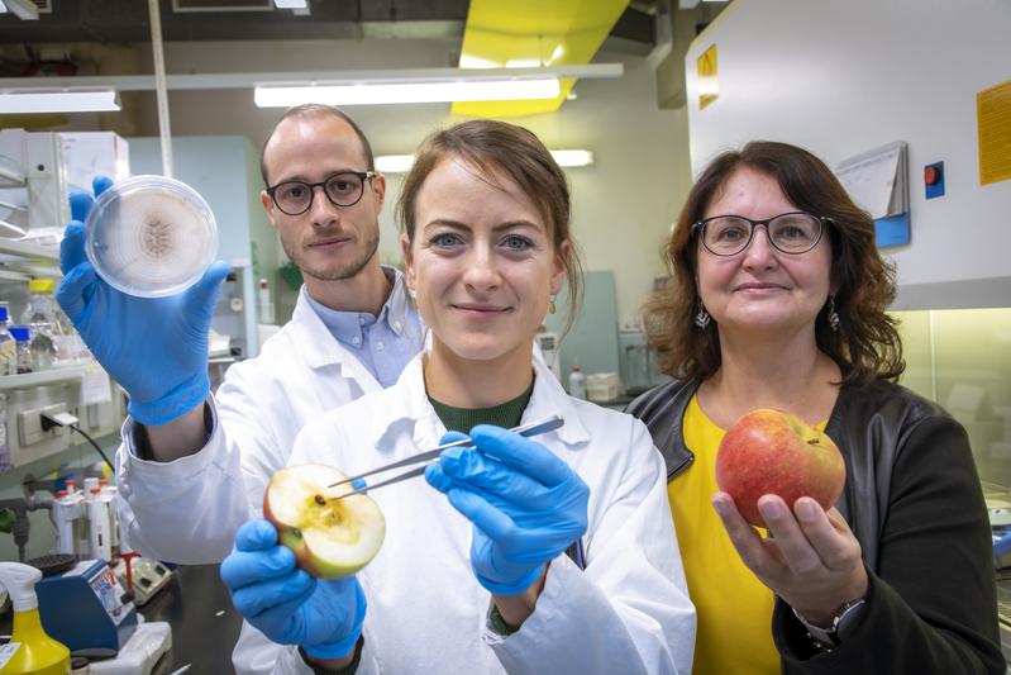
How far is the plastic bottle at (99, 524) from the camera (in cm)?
207.4
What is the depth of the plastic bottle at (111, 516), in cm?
217.6
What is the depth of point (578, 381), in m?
5.50
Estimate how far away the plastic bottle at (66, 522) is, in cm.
203.1
